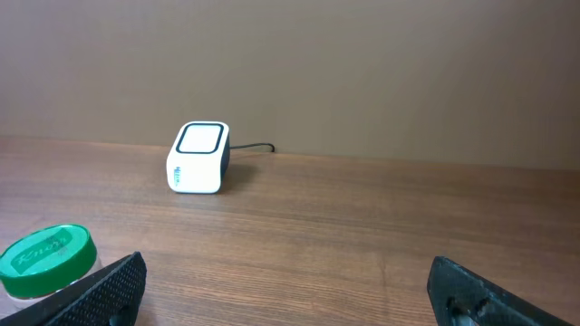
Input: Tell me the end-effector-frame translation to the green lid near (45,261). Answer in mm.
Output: left: 198 / down: 102 / forward: 110
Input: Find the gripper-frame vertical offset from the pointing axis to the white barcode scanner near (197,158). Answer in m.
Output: down: 0.122
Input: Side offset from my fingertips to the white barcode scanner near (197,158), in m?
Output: left: 0.150
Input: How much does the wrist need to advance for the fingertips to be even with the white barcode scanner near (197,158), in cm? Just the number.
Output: 36.6
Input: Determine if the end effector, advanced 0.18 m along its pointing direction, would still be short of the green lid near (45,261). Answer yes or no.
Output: No.
